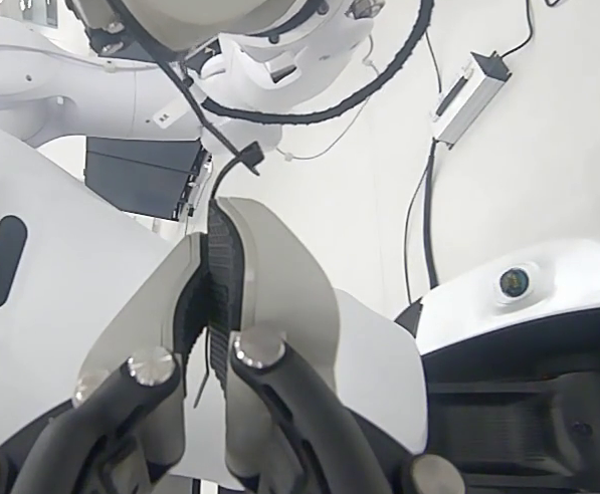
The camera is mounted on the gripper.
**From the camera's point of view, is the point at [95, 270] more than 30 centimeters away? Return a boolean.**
True

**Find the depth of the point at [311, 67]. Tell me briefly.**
Looks like 31.0 centimeters.

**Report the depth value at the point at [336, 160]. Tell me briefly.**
Depth: 231.5 centimeters.

